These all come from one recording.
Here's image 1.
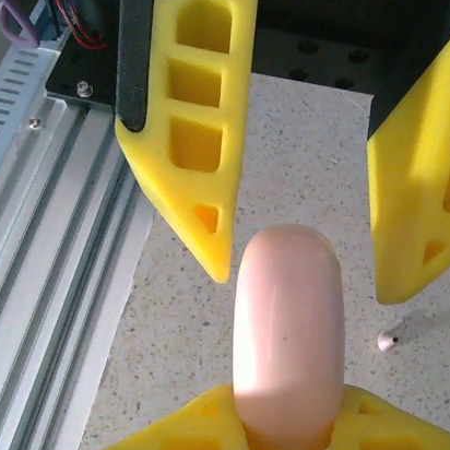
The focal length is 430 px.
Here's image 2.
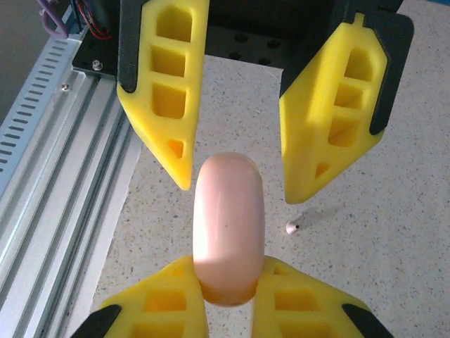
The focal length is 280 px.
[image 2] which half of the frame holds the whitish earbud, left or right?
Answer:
Right.
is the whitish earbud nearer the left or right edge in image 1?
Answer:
Right.
